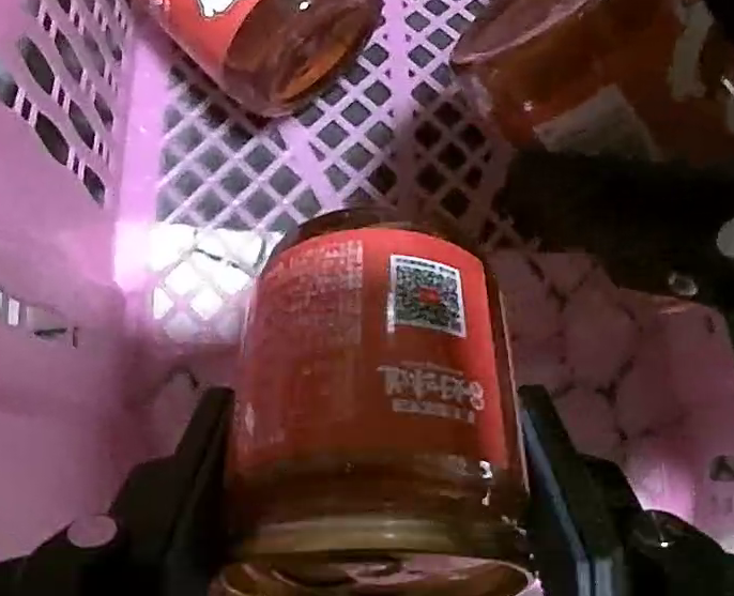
1. Estimate how far from the lens the point at (36, 508) is.
Somewhere near 11.0 centimeters.
2. which is nearer, the point at (650, 380) or the point at (45, 198)
That's the point at (45, 198).
3. Would the point at (291, 398) be more than 20 centimeters from the camera in this shot?
No.
4. From the camera's point of view, is the point at (43, 279) more than 9 centimeters away?
Yes.
5. Which is more close to camera, the point at (173, 381) or the point at (470, 305)?
It's the point at (470, 305).
6. Can you estimate how far the point at (43, 279) is from the point at (36, 508)?
I'd say 4.4 centimeters.
7. Distance from the point at (470, 305) to the point at (45, 198)?
About 8.4 centimeters apart.
